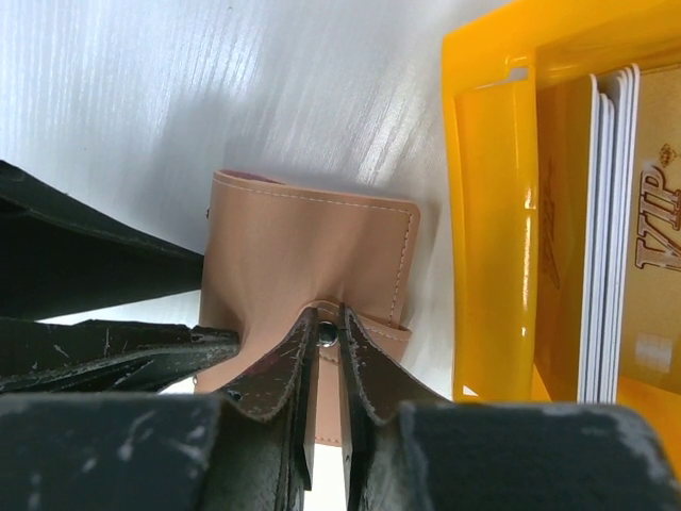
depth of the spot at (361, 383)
roughly 8.2 centimetres
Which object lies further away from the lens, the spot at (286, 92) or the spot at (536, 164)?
the spot at (286, 92)
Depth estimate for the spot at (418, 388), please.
roughly 8.0 centimetres
